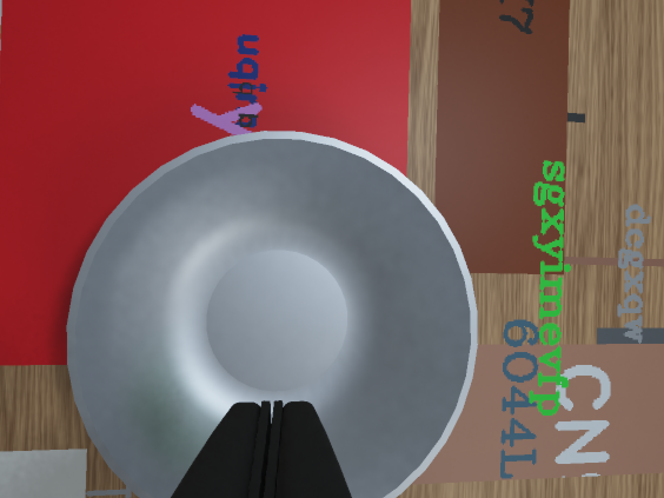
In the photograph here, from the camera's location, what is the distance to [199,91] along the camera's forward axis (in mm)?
219

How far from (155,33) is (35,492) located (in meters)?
0.210

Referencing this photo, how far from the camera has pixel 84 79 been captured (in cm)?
21.0

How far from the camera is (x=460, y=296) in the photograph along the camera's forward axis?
0.201 m

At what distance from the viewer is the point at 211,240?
0.699ft

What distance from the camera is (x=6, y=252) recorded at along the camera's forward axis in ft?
0.673

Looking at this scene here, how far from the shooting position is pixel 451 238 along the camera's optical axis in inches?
7.76

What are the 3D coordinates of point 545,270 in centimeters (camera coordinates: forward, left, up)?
(25.0, -10.9, -1.1)

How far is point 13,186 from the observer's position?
20.5 centimetres

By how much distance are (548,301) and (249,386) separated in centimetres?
15.5

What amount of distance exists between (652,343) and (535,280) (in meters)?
0.075

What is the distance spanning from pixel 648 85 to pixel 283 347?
0.234 meters

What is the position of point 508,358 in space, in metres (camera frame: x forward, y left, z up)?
(0.247, -0.088, -0.055)

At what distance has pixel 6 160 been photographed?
205 millimetres

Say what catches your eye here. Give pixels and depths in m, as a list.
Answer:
- bowl (273, 312): 0.222 m
